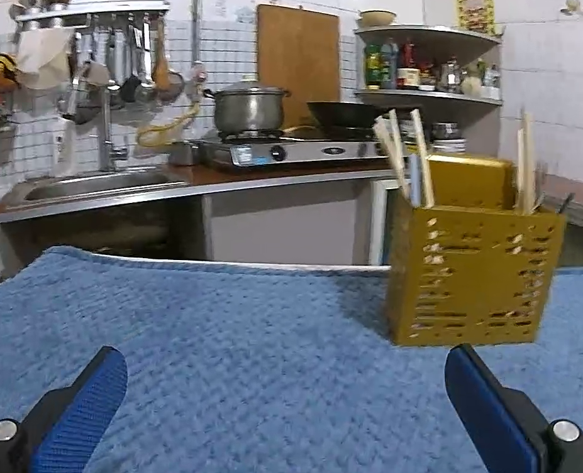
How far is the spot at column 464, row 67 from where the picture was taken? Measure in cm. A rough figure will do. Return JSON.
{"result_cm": 171}
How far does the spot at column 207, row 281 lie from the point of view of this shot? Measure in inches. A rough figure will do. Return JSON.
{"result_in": 18}
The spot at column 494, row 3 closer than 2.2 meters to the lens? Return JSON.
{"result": true}
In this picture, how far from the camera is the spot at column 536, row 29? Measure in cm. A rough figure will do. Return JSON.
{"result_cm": 137}
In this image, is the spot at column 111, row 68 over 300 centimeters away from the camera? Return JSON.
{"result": false}
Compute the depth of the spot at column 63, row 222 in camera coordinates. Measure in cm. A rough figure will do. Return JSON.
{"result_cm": 92}
